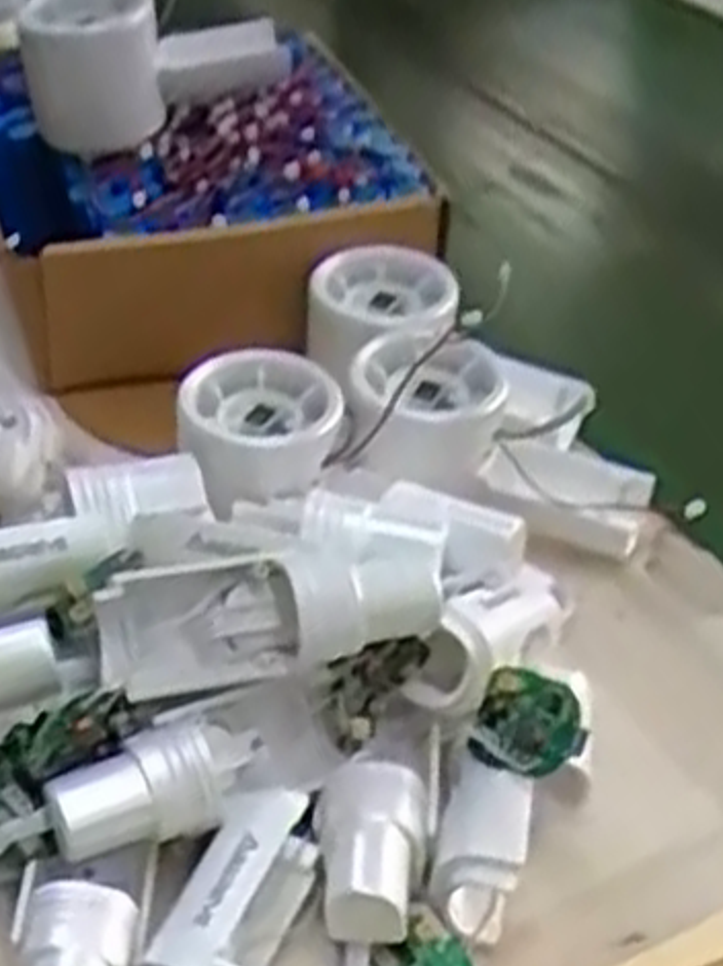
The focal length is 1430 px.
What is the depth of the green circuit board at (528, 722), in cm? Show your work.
Edge pixels: (469, 730), (590, 730)
Actual span ≈ 3.4 cm
Span in pixels = 590 - 469 = 121 px
Depth = focal length × actual span / span in pixels = 1430 × 3.4 / 121 = 40.2 cm
